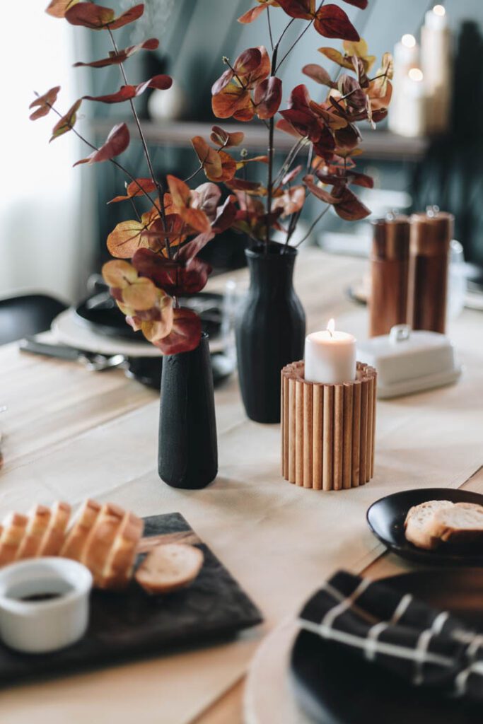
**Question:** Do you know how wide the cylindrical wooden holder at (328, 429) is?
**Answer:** around 0.3ft

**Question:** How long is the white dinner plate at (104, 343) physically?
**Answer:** around 0.8ft

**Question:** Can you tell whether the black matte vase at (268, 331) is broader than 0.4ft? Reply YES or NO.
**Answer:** NO

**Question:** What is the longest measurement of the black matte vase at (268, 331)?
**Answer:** around 0.7ft

